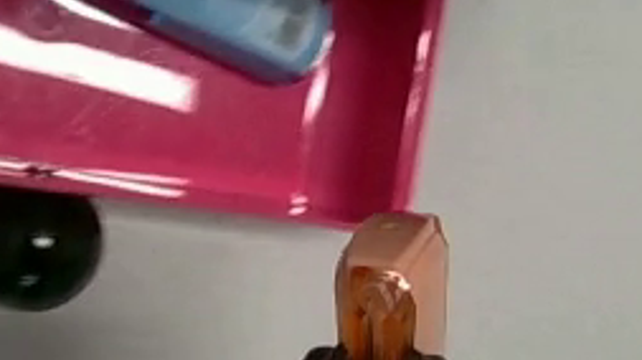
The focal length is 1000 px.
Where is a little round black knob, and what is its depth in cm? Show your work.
Pixel: (31, 242)
Edges: (20, 310), (36, 192)
Apparent size = sqrt((36 - 20)^2 + (310 - 192)^2) = 119 px
Actual size ≈ 2.6 cm
Depth = focal length * actual size / apparent size = 1000 * 2.6 / 119 = 21.8 cm
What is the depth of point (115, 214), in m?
0.257
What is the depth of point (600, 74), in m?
0.335
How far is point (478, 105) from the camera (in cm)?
31.1
